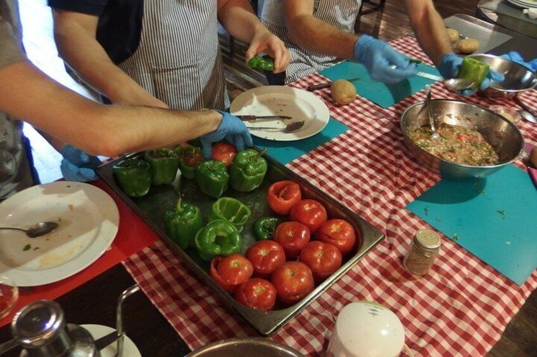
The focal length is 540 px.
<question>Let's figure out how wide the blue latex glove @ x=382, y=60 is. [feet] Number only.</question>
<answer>0.3</answer>
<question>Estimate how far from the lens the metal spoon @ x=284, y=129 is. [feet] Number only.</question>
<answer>4.5</answer>
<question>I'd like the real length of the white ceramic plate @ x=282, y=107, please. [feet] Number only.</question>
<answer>0.9</answer>
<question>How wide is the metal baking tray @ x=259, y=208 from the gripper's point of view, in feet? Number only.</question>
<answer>1.0</answer>
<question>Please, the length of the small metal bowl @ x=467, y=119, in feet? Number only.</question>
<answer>1.0</answer>
